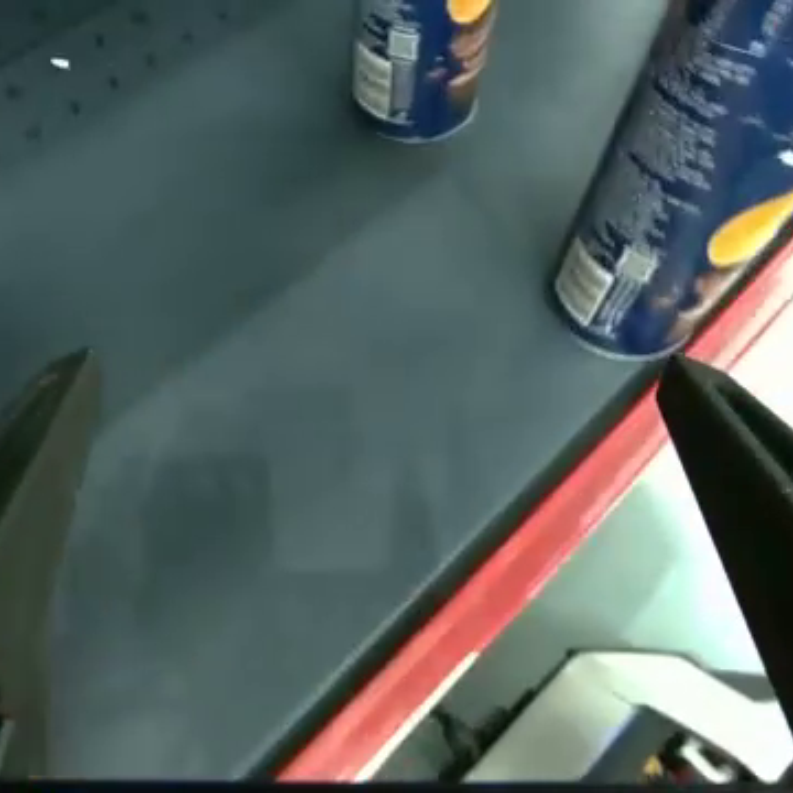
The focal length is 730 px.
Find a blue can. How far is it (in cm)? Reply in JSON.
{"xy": [424, 36], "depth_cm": 31.2}
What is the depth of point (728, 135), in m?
0.210
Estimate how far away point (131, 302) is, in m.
0.327
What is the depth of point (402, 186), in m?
0.352
